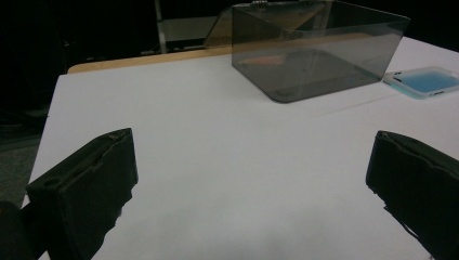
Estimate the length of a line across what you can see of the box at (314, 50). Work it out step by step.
Actual size ≈ 25.9 cm
Opposite edges: (231, 53), (395, 48)
Apparent size = √((395 - 231)² + (53 - 48)²) = 164 px
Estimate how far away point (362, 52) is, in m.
0.337
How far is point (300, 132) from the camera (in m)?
0.283
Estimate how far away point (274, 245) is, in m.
0.174
